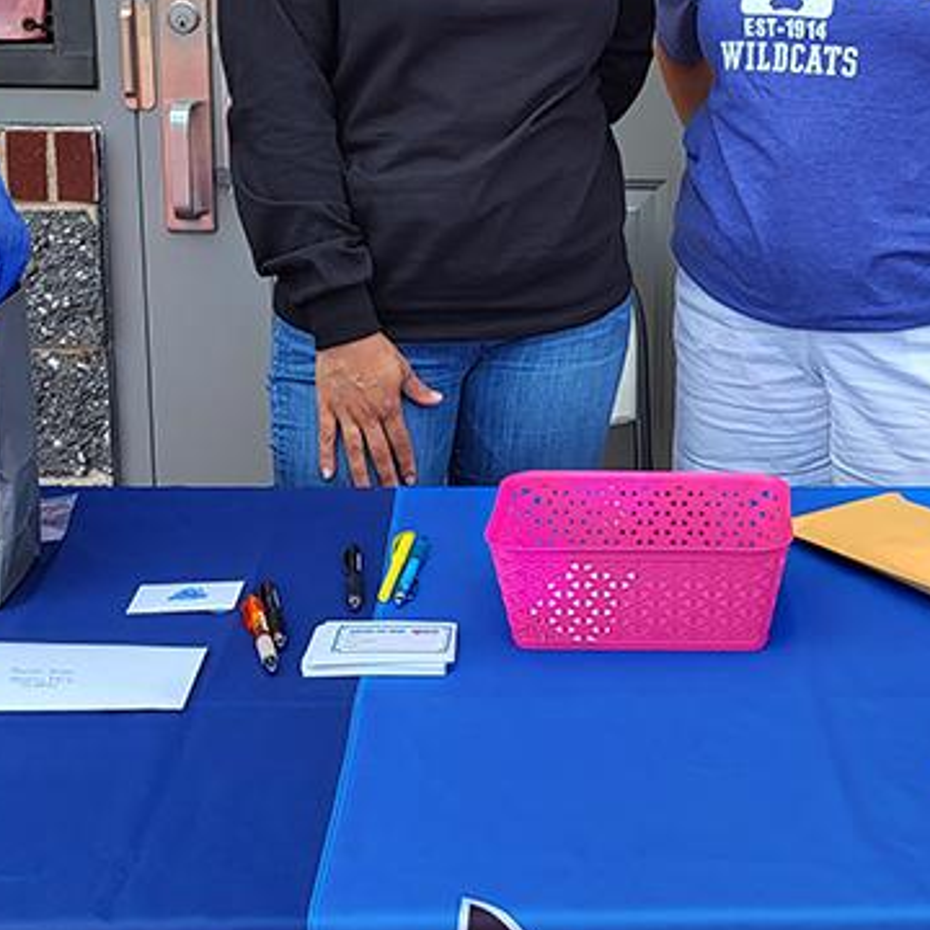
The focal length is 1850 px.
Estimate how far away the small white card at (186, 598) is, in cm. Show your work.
Opposite edges: (130, 599), (239, 597)
Actual size ≈ 9.6 cm
Size in pixels = sqrt((239 - 130)^2 + (599 - 597)^2) = 109 px
Distance = focal length * actual size / size in pixels = 1850 * 9.6 / 109 = 162.9 cm
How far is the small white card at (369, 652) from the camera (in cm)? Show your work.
Opposite edges: (304, 649), (456, 649)
Actual size ≈ 12.4 cm
Size in pixels = 456 - 304 = 152 px
Distance = focal length * actual size / size in pixels = 1850 * 12.4 / 152 = 150.9 cm
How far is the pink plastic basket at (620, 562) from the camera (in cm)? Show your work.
Opposite edges: (486, 545), (791, 545)
Actual size ≈ 24.8 cm
Size in pixels = 791 - 486 = 305 px
Distance = focal length * actual size / size in pixels = 1850 * 24.8 / 305 = 150.4 cm
